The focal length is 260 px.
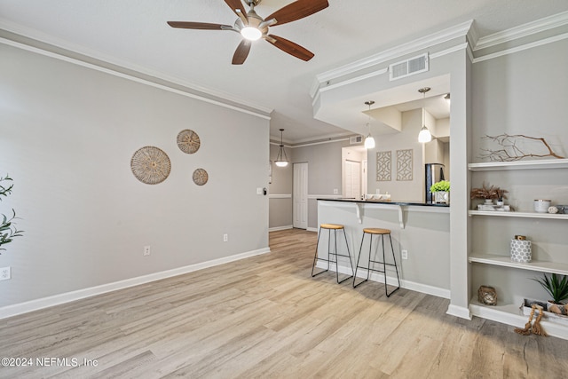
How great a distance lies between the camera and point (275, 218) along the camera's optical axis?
793cm

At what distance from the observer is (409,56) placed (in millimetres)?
2916

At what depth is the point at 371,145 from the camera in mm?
3986

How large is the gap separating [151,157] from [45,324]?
2091mm

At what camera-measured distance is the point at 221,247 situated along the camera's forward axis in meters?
4.39

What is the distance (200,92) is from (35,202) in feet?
8.31

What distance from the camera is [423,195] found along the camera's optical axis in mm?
4941

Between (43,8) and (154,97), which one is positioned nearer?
(43,8)

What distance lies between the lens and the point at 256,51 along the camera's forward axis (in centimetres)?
304

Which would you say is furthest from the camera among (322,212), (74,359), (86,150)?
(322,212)

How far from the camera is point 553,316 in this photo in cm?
222

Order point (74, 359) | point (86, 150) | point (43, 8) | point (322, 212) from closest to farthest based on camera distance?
1. point (74, 359)
2. point (43, 8)
3. point (86, 150)
4. point (322, 212)

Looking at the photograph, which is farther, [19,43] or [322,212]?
[322,212]

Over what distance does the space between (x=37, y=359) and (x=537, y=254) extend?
439cm

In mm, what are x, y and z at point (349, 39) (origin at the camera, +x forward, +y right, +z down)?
(2795, 713, -1639)

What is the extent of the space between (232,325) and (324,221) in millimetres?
2281

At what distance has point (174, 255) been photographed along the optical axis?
12.4 feet

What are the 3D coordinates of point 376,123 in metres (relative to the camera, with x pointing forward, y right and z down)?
(4.64, 1.68, -1.19)

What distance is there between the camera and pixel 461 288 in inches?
100

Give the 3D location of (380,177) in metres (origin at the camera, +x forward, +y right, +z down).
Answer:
(5.50, 2.07, -0.25)

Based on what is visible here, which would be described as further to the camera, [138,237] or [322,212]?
[322,212]

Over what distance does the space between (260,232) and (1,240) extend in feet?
11.5

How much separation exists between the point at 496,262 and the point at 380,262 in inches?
52.0
